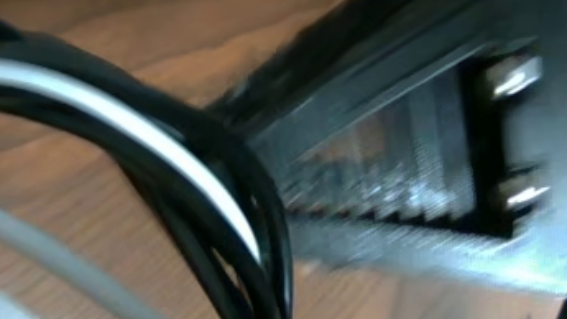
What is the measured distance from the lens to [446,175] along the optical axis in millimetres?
101

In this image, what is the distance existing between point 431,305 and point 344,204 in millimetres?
347

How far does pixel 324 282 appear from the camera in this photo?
32.0cm

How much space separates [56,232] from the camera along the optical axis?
0.203 metres

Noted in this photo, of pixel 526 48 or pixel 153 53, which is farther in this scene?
pixel 153 53

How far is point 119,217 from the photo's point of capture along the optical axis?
0.223 metres

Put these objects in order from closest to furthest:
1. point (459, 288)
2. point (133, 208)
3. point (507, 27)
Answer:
1. point (507, 27)
2. point (133, 208)
3. point (459, 288)

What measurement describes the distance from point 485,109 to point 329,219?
0.114 ft

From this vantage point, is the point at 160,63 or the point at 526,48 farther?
the point at 160,63

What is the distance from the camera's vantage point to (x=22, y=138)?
19.6 centimetres

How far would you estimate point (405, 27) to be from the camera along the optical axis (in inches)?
3.60

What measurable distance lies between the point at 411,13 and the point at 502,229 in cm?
4.3

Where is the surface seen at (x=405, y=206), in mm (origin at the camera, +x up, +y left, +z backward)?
(-9, -23, -103)

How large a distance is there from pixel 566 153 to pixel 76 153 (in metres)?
0.176

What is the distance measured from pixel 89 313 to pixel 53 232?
0.036 metres

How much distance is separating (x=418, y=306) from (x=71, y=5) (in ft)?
1.036

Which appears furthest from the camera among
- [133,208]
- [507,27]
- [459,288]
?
[459,288]

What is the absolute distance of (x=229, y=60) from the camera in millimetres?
274

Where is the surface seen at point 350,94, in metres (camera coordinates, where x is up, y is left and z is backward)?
(0.011, -0.012, -0.094)

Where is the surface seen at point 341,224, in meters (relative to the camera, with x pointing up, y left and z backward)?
(-0.013, -0.011, -0.104)

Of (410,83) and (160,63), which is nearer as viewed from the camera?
(410,83)

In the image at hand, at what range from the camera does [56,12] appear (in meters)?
0.209

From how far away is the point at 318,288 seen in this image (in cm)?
31.4
